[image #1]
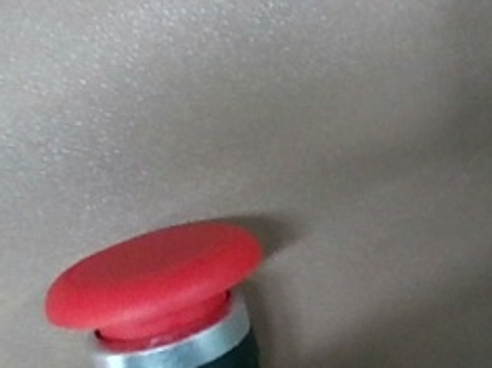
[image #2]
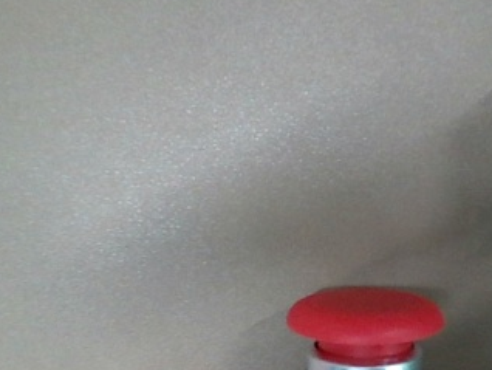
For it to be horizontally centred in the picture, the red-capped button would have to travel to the left.
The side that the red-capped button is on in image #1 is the left.
